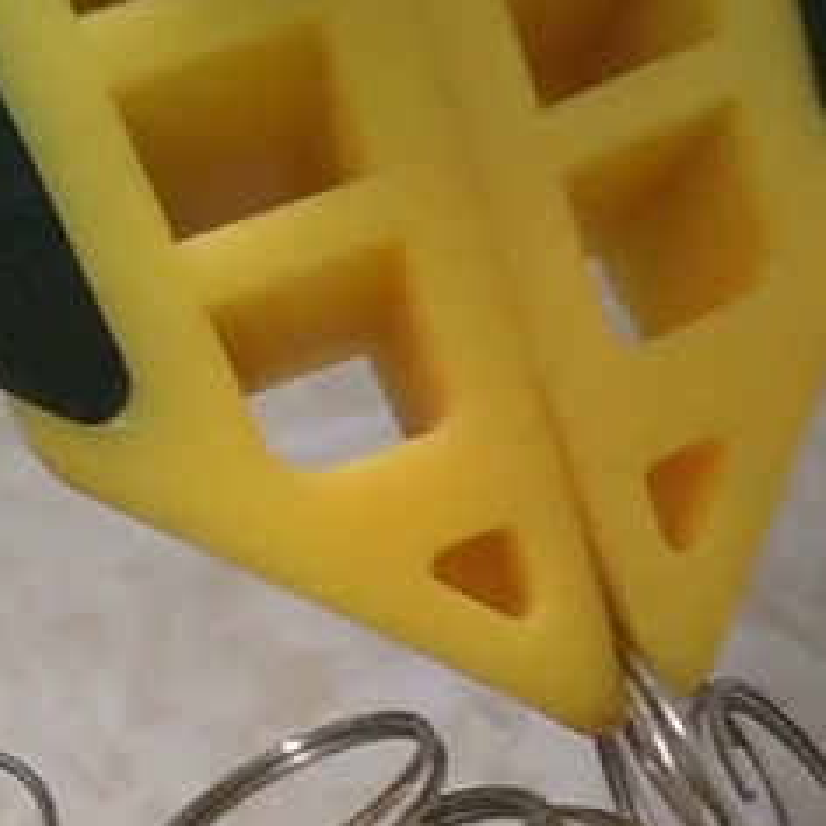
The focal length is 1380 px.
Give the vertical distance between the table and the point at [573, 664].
25.1 cm

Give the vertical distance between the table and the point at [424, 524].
25.9 cm

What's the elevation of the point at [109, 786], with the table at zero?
0.0 cm

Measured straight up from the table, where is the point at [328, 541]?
25.9 cm

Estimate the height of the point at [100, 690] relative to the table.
0.0 cm

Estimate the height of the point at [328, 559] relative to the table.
25.8 cm

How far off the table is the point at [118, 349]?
26.8 cm

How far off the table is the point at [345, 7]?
28.2 cm

